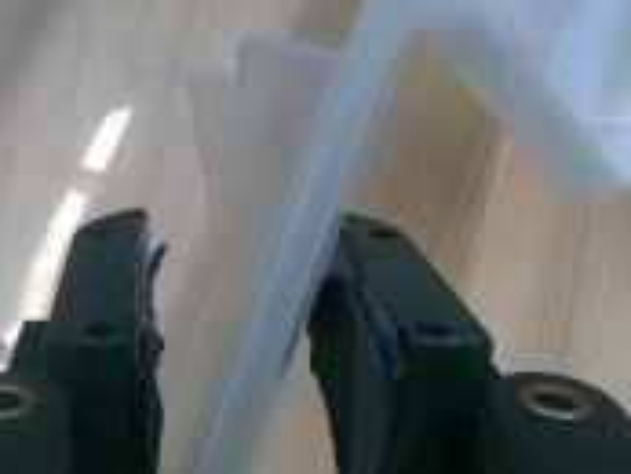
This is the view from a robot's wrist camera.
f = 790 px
**Estimate the extra distance from the camera to the point at 494,271 compared with the point at 534,85.**
6.9 centimetres

**If I'm looking through this camera, how far away is the point at 169,278?**
18.5 centimetres

**Tell me which of the point at 41,133 and the point at 41,439 sits nearer to the lens.**
the point at 41,439

**Camera distance of the point at 158,253?**
18.2 centimetres

